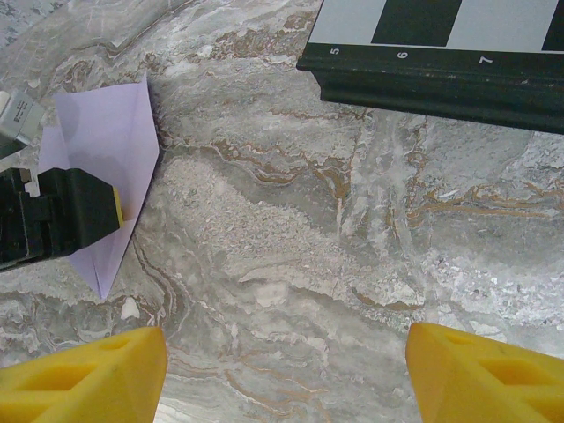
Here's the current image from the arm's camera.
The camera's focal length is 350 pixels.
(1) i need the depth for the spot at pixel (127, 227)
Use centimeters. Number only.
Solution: 30.5
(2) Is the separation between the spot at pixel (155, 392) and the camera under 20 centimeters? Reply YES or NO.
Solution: YES
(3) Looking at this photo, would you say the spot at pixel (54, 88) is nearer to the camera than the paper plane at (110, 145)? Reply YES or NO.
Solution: NO
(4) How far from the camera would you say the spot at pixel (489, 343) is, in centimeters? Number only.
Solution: 7.7
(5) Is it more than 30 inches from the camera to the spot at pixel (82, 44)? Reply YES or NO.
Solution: NO
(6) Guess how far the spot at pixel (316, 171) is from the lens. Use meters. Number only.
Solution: 0.233
